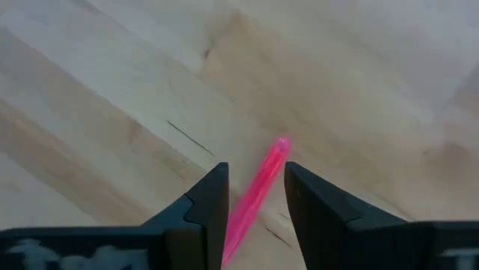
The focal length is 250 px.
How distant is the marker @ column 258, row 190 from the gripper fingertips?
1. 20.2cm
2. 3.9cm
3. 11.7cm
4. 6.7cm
2
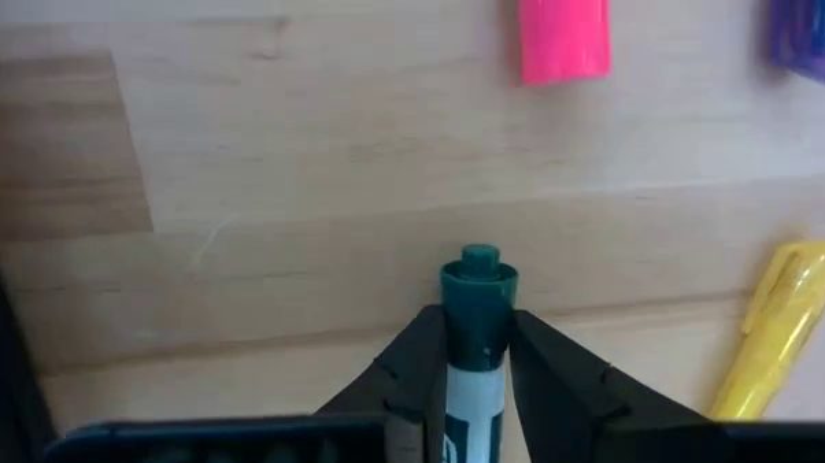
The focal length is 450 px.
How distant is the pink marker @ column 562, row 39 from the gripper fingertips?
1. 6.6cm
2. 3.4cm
1
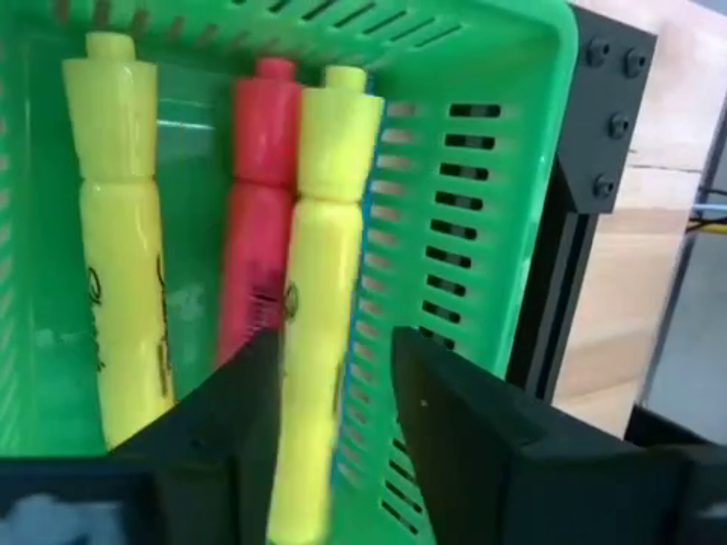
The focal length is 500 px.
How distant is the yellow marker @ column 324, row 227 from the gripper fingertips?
2.9cm
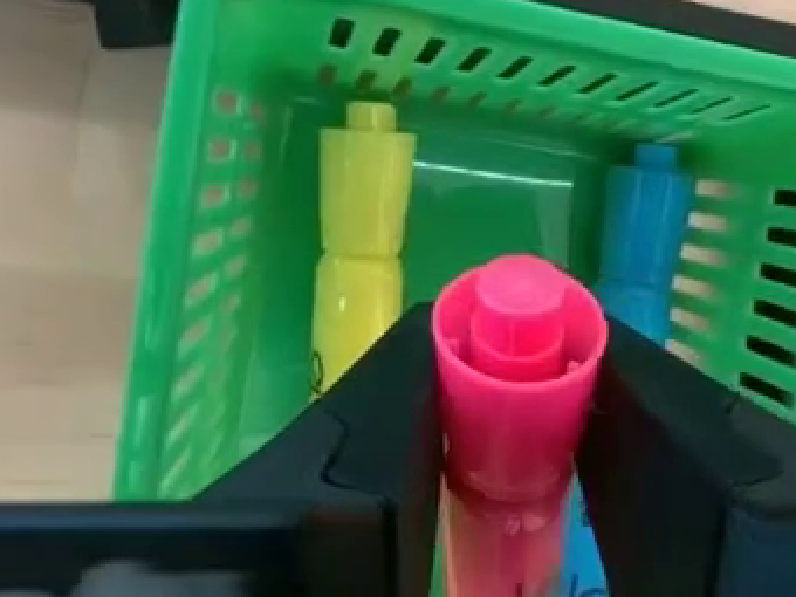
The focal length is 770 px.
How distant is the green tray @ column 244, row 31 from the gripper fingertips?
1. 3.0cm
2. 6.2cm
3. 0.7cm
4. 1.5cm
2
